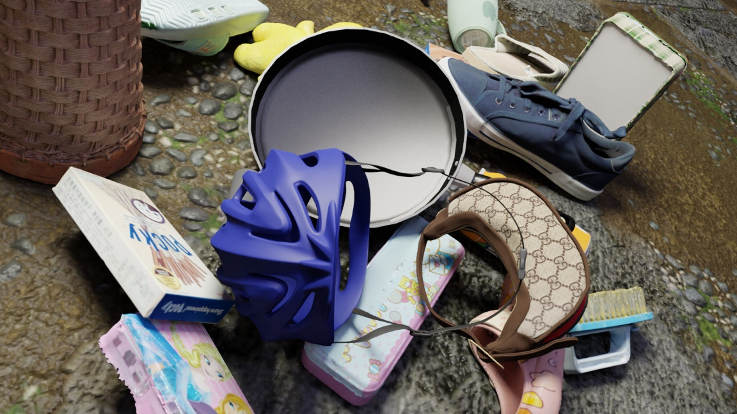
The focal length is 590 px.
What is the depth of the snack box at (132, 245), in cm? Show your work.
Edge pixels: (71, 167), (203, 323)
Real size across the line of sight ≈ 16.1 cm
Apparent size = √((203 − 71)² + (323 − 167)²) = 204 px
Depth = focal length × real size ÷ apparent size = 590 × 16.1 ÷ 204 = 46.6 cm
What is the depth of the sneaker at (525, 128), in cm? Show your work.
Edge pixels: (438, 61), (625, 167)
Real size across the line of sight ≈ 27.3 cm
Apparent size = √((625 − 438)² + (167 − 61)²) = 215 px
Depth = focal length × real size ÷ apparent size = 590 × 27.3 ÷ 215 = 74.9 cm
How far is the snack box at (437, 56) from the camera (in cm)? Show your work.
Edge pixels: (429, 42), (478, 138)
Real size across the line of sight ≈ 15.3 cm
Apparent size = √((478 − 429)² + (138 − 42)²) = 108 px
Depth = focal length × real size ÷ apparent size = 590 × 15.3 ÷ 108 = 83.6 cm
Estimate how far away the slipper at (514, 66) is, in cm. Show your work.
Edge pixels: (467, 47), (559, 80)
Real size across the line of sight ≈ 15.0 cm
Apparent size = √((559 − 467)² + (80 − 47)²) = 98 px
Depth = focal length × real size ÷ apparent size = 590 × 15.0 ÷ 98 = 90.3 cm
